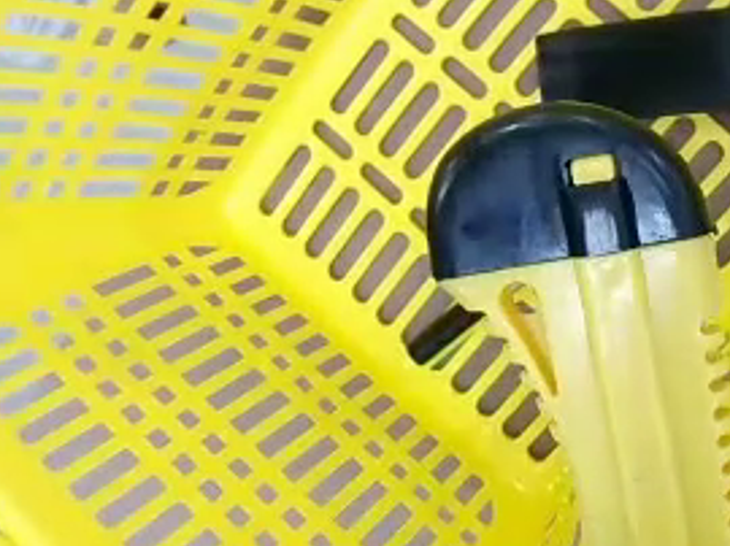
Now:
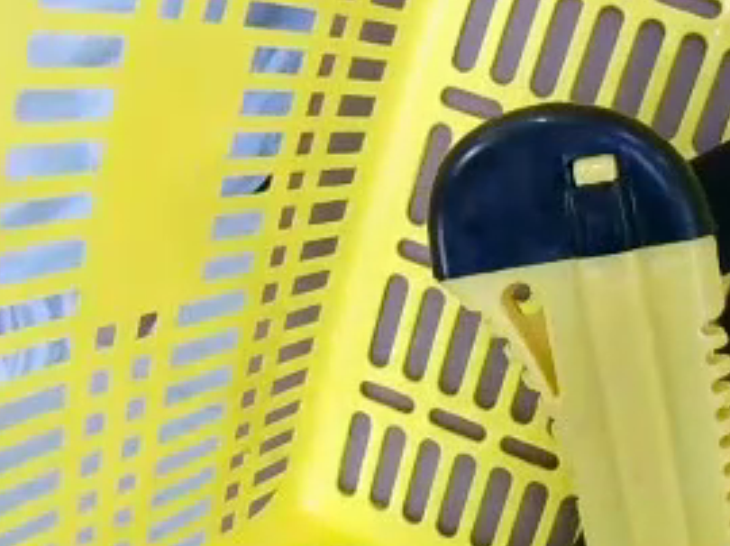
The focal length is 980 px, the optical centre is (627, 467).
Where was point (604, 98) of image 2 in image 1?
out of view
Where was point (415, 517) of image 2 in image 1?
[313, 252]
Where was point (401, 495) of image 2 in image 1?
[310, 230]
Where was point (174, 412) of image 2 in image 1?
[165, 62]
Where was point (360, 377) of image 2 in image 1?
[318, 115]
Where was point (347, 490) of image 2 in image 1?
[266, 210]
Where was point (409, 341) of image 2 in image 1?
[370, 101]
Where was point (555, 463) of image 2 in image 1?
hidden
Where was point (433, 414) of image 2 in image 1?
[365, 168]
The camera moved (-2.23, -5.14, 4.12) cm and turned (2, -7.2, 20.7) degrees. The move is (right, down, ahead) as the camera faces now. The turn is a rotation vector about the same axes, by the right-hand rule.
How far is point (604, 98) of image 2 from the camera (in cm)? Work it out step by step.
Same point in image 1: out of view, so can't triangulate
Estimated depth ≈ 29.2 cm
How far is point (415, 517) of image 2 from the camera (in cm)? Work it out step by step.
Same point in image 1: (313, 252)
Lens distortion: too large to triangulate
Estimated depth ≈ 35.6 cm
